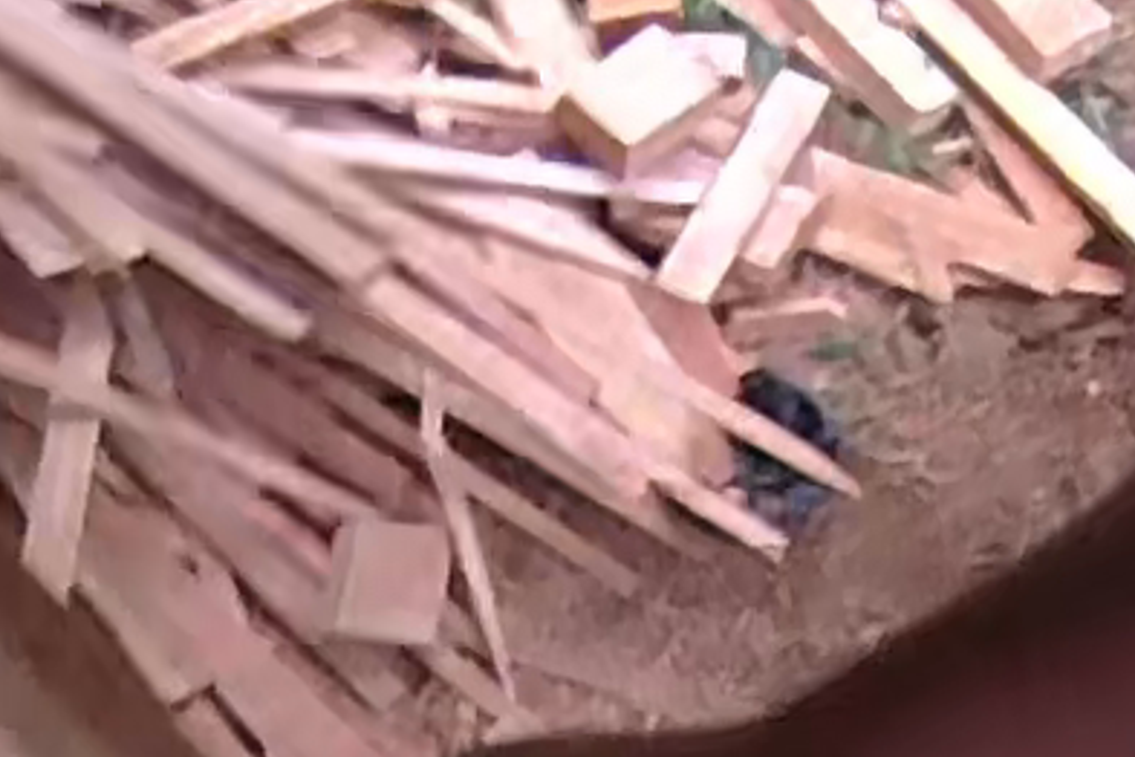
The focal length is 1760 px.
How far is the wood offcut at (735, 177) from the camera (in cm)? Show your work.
Endpoints: (810, 75), (674, 299)
True size ~ 24.1 cm
Size in pixels = sqrt((810 - 674)**2 + (299 - 75)**2) = 262 px
Distance from the camera = focal length * true size / size in pixels = 1760 * 24.1 / 262 = 161.9 cm
